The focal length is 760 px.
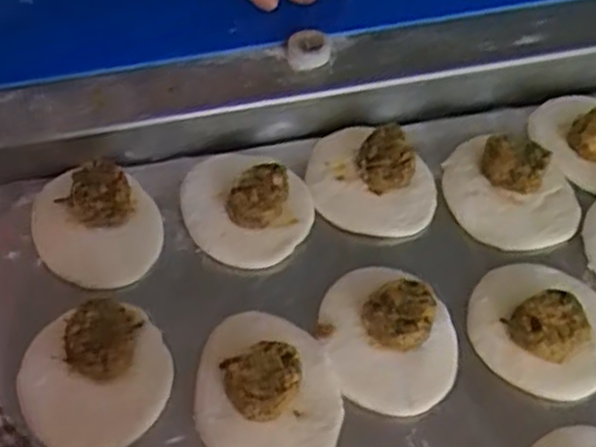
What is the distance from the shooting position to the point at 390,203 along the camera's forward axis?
1.732 feet

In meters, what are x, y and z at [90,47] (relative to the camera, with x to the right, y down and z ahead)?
(-0.164, -0.139, 0.587)

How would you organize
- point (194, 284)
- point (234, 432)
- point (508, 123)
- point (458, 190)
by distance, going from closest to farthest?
point (234, 432) → point (194, 284) → point (458, 190) → point (508, 123)

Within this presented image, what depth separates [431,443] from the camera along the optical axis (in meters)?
0.43

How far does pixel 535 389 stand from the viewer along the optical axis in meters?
0.46

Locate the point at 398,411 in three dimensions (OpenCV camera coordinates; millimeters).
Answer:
(56, 105, 435)

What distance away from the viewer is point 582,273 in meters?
0.51

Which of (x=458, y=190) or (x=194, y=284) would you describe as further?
(x=458, y=190)

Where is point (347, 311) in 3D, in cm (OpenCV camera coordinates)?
(3.0, 5.3, 46.6)

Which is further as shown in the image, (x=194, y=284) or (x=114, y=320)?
(x=194, y=284)

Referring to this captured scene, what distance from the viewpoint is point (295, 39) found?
0.56 m

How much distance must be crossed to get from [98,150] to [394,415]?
0.858 ft

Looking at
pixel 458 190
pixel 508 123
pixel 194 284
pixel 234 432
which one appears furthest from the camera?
pixel 508 123

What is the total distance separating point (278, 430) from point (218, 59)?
10.81 inches

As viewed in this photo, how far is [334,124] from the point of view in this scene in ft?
1.87

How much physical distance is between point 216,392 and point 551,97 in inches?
14.28

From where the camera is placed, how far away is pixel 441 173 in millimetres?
545

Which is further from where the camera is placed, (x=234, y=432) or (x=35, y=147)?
(x=35, y=147)

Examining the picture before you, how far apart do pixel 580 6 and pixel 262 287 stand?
0.35 m

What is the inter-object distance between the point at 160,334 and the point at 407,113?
0.26 meters

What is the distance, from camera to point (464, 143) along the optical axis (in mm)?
580

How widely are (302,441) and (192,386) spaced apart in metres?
0.07

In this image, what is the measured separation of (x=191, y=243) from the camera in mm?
489
